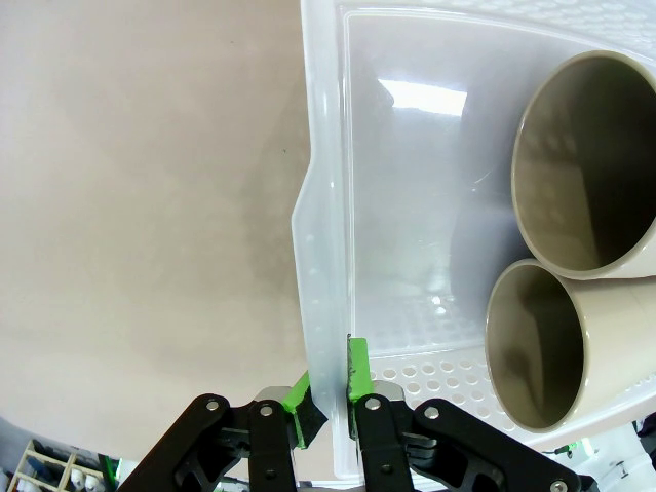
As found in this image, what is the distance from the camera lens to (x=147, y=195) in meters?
0.168

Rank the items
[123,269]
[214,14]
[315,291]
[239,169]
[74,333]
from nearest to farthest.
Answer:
[315,291] → [214,14] → [239,169] → [123,269] → [74,333]

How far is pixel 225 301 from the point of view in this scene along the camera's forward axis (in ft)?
0.655

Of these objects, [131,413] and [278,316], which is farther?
[131,413]

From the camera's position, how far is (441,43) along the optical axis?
0.135m

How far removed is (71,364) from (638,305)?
0.361m

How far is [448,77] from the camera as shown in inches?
5.74

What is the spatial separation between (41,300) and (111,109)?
5.84 inches

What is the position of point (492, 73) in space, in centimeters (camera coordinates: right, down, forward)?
(7.2, -7.6, 14.1)

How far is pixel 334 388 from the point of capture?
115 mm

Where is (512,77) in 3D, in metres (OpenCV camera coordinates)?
(0.083, -0.076, 0.142)

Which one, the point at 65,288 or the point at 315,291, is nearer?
the point at 315,291

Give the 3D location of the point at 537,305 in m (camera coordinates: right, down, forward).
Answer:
(0.117, 0.033, 0.183)

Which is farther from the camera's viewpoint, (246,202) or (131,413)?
(131,413)

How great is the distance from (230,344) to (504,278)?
16.2cm

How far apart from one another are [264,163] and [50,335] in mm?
210

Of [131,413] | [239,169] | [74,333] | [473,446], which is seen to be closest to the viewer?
[473,446]

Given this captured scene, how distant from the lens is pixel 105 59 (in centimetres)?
13.4

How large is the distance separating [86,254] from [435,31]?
21.2 centimetres

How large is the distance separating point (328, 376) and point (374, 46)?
12.8 cm

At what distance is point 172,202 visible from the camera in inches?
6.69

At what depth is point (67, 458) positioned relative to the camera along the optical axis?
7.056 feet

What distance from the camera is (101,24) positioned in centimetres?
12.5
